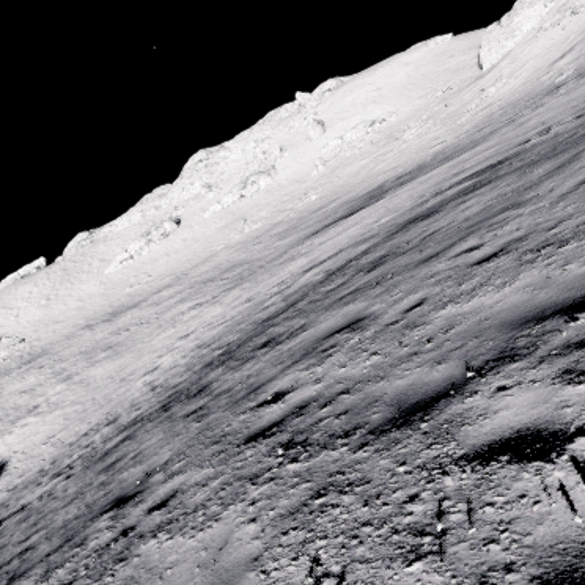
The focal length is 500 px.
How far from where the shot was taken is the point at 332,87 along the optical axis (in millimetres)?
82044

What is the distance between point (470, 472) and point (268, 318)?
12872 mm

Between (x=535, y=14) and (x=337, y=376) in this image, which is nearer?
(x=337, y=376)

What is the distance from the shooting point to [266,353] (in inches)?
418

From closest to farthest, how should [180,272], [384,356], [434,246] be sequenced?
[384,356] → [434,246] → [180,272]

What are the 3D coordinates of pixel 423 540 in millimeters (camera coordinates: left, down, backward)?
(-702, 1335, -2653)

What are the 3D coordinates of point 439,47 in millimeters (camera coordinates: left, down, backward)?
(-21234, -35300, -75777)

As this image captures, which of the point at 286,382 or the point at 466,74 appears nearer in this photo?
the point at 286,382

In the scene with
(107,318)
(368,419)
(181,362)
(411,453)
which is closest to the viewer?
(411,453)

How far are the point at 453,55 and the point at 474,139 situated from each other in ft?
126

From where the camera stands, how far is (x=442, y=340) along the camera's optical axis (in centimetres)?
539

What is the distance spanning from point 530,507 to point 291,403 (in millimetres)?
3886

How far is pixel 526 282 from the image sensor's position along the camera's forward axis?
5.60 metres

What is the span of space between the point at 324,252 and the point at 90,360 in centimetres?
2561

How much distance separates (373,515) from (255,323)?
1379cm

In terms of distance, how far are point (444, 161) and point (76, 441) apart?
89.3 ft

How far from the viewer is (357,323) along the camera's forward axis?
7.86 m

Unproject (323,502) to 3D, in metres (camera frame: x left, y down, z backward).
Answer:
(-0.21, 1.48, -3.46)

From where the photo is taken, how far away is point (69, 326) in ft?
195

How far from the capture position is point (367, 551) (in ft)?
9.09

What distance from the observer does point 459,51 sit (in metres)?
69.7

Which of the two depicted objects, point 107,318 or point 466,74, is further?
point 466,74

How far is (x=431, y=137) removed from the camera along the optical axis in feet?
168
